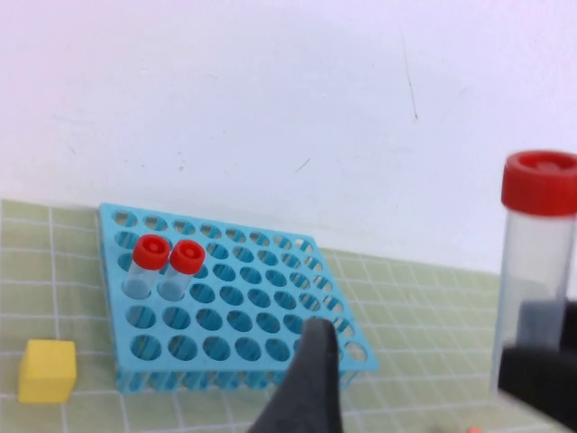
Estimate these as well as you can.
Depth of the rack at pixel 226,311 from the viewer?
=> It's about 539 millimetres away.
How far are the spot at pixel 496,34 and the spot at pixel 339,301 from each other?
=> It comes to 353 millimetres.
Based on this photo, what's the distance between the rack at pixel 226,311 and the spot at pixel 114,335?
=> Around 114 millimetres, point to point.
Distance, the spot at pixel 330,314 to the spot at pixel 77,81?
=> About 352 millimetres.
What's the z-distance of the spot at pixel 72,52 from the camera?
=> About 506 millimetres from the camera.
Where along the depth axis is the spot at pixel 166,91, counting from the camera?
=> About 557 millimetres from the camera.
